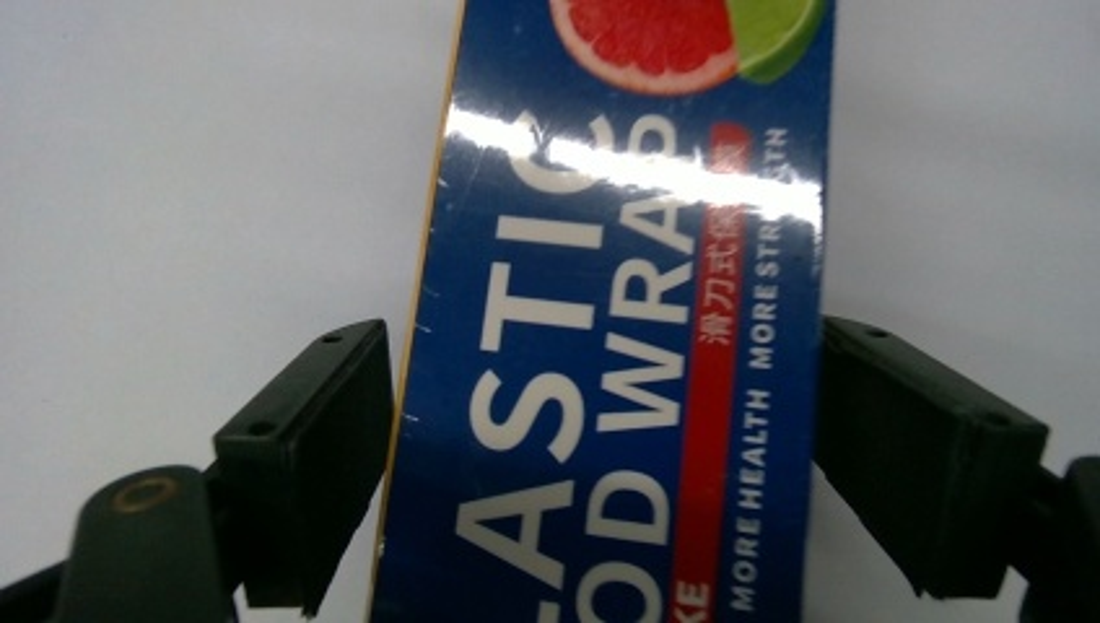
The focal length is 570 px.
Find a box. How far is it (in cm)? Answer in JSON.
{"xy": [605, 437], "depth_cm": 8.1}
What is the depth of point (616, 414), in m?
0.081
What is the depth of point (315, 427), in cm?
6.6
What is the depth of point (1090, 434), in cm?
12.5
